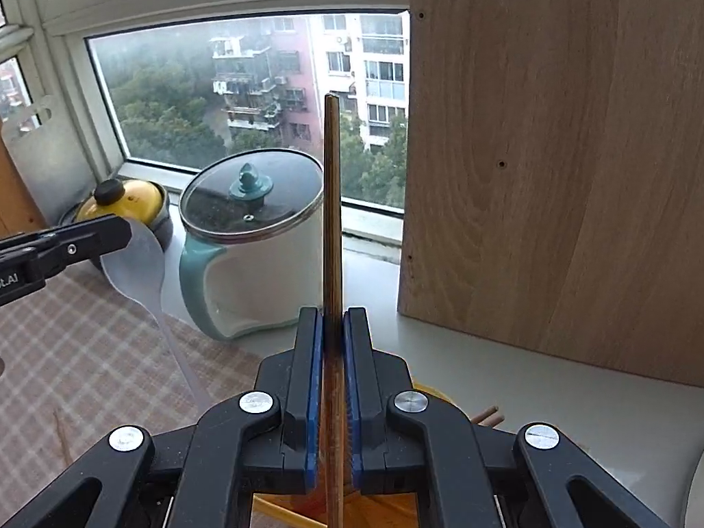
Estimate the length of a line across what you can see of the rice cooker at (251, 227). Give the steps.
Real size ≈ 21.6 cm
Edges: (251, 151), (251, 331)
Size in pixels = 331 − 151 = 180 px
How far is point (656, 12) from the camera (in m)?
0.221
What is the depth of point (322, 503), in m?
0.285
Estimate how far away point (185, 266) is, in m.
0.393
